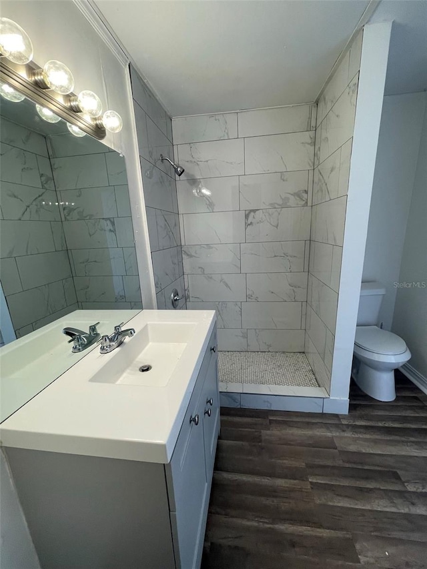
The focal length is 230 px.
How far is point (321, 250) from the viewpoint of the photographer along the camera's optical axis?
6.07 ft

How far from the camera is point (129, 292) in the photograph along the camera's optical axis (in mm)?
1354

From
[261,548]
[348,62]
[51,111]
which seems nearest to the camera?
[51,111]

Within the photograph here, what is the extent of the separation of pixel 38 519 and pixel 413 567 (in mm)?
1477

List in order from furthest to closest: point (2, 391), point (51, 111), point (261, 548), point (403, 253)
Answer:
point (403, 253) → point (261, 548) → point (51, 111) → point (2, 391)

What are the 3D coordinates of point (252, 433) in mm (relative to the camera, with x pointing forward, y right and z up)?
(1608, 275, -1049)

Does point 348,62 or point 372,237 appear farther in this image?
point 372,237

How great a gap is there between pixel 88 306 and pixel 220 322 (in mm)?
1608

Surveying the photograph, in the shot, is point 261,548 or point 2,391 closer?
point 2,391

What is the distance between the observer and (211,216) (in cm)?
222

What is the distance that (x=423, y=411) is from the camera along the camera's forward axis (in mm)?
1715

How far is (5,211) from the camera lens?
2.23 ft

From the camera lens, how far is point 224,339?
98.3 inches

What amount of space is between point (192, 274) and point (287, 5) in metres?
1.87

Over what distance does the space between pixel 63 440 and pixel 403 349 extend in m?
2.17

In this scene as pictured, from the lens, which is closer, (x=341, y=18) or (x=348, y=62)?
(x=341, y=18)

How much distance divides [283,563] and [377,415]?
1196 mm

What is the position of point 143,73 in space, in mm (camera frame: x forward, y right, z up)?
(1472, -454, 1364)

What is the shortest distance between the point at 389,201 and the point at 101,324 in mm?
2540

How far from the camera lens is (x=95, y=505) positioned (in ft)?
2.12

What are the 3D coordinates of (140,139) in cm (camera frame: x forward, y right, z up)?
(148, -47, 94)

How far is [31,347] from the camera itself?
0.77 meters

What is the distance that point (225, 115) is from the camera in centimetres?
202
